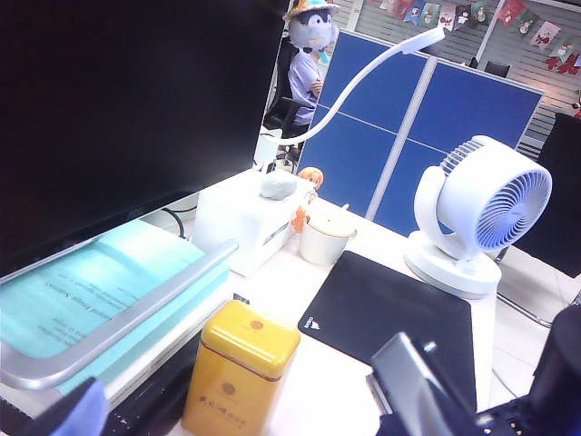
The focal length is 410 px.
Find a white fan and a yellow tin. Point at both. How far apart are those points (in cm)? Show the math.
White fan: at (487, 193), depth ≈ 74.6 cm
Yellow tin: at (247, 350), depth ≈ 36.7 cm
Gap across the image ≈ 41.9 cm
Depth gap = 74.6 - 36.7 = 37.9 cm
Distance = √(gap across the image² + depth gap²) = √(41.9² + 37.9²) = 56.5 cm
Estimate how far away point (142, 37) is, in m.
0.332
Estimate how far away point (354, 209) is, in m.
2.827
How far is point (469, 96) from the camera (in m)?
2.340
